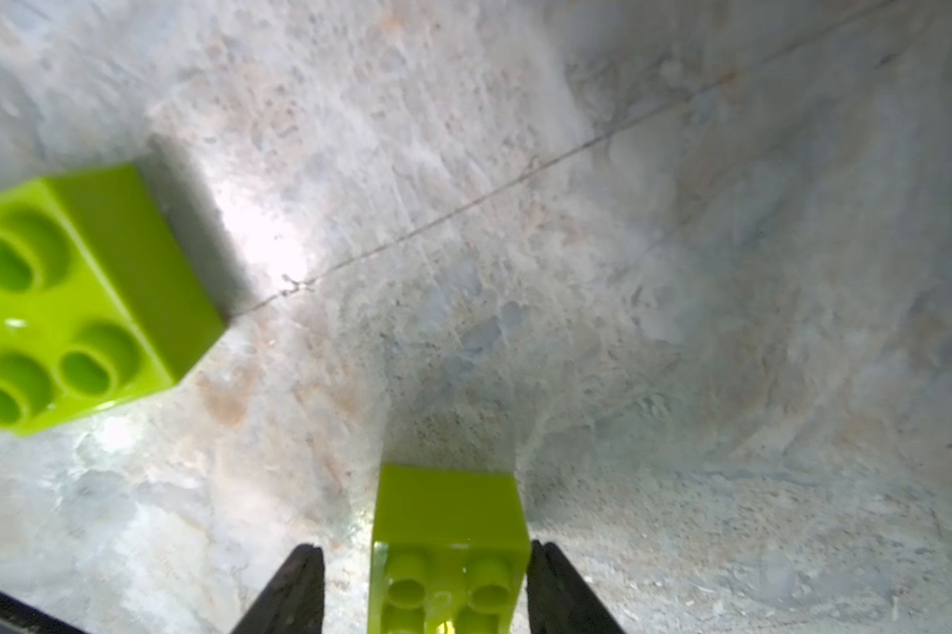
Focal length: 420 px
Shift the hand to face the small lime green square brick near <52, 289>: how much over and up or down? A rough figure will do.
5 cm left; 7 cm up
